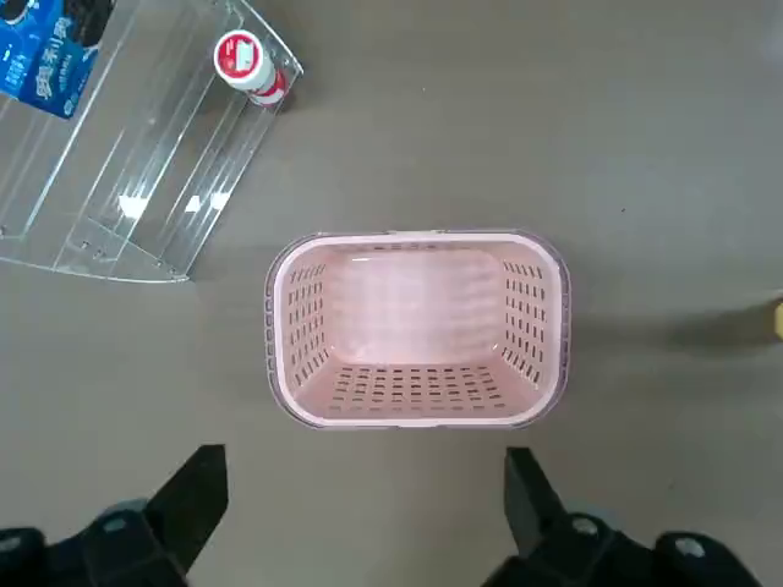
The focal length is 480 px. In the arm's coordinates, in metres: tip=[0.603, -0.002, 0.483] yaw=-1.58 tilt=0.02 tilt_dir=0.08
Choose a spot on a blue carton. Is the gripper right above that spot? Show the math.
Blue carton: at (50, 37)
Where the gripper would land: (394, 298)
Error right in the picture ~ -0.259 m
Error up in the picture ~ 0.233 m
Picture right, in the arm's axes = (cos(yaw), sin(yaw)) = (cos(-1.58), sin(-1.58)) = (-0.009, -1.000)
Picture up, in the arm's axes = (-sin(yaw), cos(yaw)) = (1.000, -0.009)
Move = error right * picture right + error up * picture up = -0.259 * (-0.009, -1.000) + 0.233 * (1.000, -0.009) = (0.235, 0.257) m
Goal = tip + move = (0.603, -0.002) + (0.235, 0.257) = (0.838, 0.255) m
Distance to move = sqrt(0.235**2 + 0.257**2) = 0.348 m
Lined up (within 0.02 m)? 0.348 >= 0.02, so no
